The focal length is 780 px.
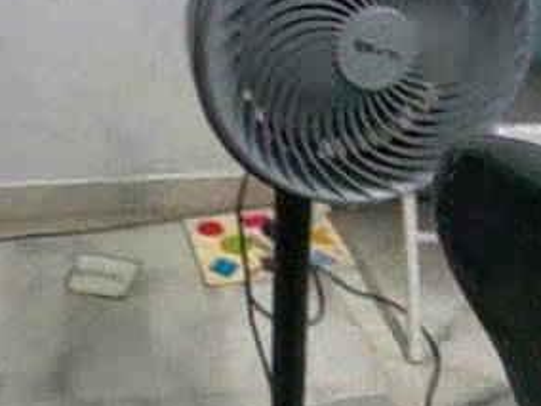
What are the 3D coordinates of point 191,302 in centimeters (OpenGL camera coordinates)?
(-13.3, -16.2, -129.5)

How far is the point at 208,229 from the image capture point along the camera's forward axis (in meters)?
1.45

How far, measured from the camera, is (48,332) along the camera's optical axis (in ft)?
3.99

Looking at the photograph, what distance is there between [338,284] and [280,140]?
2.575 ft

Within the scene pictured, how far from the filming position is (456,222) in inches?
4.14

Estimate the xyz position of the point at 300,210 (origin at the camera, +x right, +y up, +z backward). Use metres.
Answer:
(0.026, -0.007, -0.760)

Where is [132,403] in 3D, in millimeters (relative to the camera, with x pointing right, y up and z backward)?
(-198, -282, -1117)

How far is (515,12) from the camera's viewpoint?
60.2cm

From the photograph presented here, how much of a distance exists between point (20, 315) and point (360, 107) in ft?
2.77

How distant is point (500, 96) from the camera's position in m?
0.62

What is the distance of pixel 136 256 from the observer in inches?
54.50

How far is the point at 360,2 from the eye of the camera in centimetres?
56.2

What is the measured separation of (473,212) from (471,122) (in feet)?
1.79

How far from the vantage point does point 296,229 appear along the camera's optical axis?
769mm

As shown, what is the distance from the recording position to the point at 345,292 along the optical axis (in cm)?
132.9

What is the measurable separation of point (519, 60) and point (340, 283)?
775mm
